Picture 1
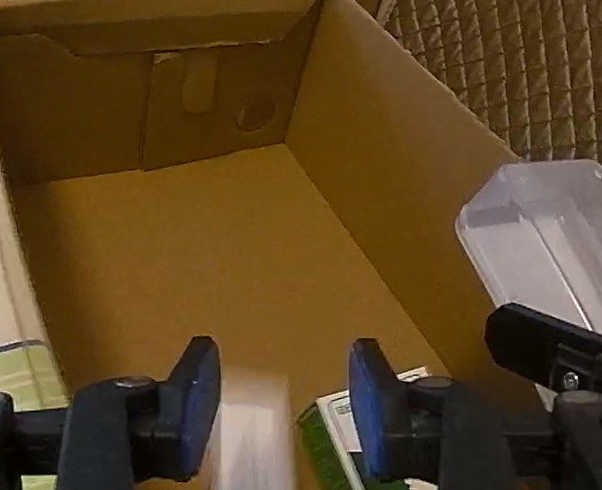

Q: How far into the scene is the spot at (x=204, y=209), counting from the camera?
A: 0.410 m
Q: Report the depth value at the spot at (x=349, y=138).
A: 0.401 m
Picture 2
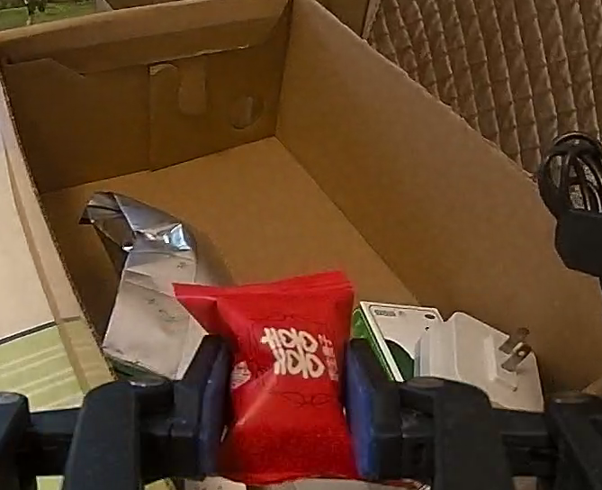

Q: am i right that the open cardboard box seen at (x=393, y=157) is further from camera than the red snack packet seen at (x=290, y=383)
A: yes
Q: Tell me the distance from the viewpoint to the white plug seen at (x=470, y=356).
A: 0.315 m
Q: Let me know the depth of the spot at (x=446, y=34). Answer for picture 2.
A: 0.809 m
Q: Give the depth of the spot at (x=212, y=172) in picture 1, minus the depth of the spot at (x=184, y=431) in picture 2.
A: 0.330 m
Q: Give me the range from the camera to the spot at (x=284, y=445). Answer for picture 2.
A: 0.127 m
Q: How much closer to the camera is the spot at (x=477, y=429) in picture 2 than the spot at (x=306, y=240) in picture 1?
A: 0.323 m
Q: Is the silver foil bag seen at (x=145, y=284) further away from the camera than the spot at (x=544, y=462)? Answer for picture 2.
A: yes
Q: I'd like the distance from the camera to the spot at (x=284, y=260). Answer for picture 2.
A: 0.436 m
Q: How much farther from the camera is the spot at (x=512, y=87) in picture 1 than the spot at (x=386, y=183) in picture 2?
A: 0.305 m
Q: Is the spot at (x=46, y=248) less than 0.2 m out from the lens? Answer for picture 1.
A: no
